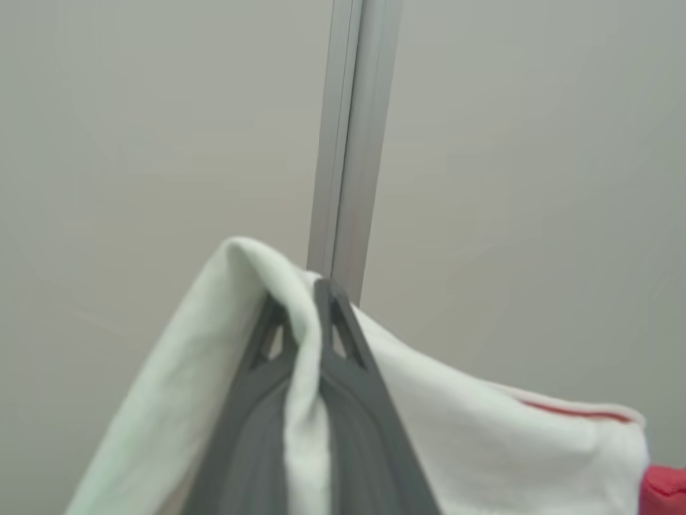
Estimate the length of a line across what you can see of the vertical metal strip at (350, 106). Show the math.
Real size ≈ 6.5 cm
Edges: (324, 103), (387, 111)
Size in the image = √((387 − 324)² + (111 − 103)²) = 64 px
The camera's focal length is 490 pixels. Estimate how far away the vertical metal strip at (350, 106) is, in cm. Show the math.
Depth = focal length × real size / size in the image = 490 × 6.5 / 64 = 49.8 cm
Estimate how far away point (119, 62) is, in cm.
39.3
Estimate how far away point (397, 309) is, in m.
0.55
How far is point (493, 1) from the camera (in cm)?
48.5
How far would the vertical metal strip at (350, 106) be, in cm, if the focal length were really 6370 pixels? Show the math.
Depth = focal length × real size / size in the image = 6370 × 6.5 / 64 = 647.0 cm
